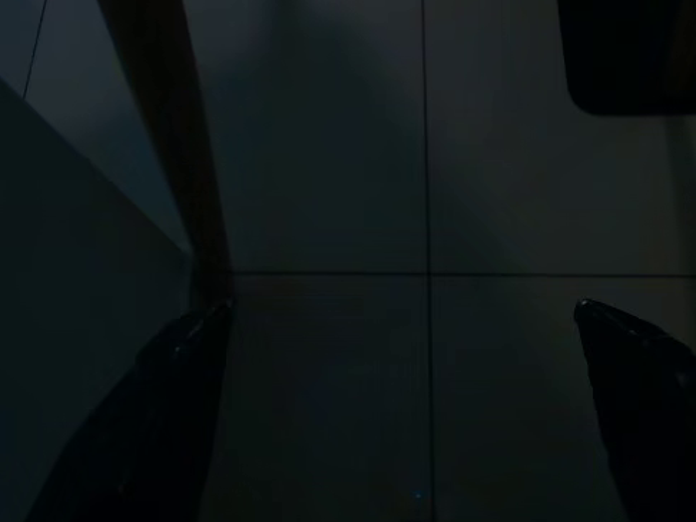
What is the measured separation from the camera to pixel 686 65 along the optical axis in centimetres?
75.1

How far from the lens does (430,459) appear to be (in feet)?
2.161

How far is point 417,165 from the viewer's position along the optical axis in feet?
2.535

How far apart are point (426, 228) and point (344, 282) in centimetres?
12.8

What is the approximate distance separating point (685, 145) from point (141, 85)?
716mm

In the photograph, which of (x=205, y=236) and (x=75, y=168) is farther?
(x=205, y=236)

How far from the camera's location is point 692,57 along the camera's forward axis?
74.3 cm

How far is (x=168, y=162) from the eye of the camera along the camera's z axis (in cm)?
48.5

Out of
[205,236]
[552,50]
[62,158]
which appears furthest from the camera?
[552,50]

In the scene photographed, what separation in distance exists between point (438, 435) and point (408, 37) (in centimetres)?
55.8

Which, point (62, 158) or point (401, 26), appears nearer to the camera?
point (62, 158)

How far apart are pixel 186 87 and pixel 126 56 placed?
4.8cm

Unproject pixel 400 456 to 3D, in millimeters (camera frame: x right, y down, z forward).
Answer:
(60, 226, 661)

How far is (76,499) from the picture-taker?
67 millimetres

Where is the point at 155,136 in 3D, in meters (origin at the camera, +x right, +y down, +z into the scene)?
(-0.153, -0.099, 0.455)

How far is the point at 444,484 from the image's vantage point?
0.650m

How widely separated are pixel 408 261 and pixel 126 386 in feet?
2.149

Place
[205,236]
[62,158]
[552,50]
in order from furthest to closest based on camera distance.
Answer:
[552,50], [205,236], [62,158]

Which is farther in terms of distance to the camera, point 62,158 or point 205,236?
point 205,236

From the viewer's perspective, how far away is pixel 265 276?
0.731 m

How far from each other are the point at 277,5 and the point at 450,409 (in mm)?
634

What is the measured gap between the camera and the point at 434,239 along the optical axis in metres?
0.739

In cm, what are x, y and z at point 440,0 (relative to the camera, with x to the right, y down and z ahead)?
(13.9, -39.2, 84.9)
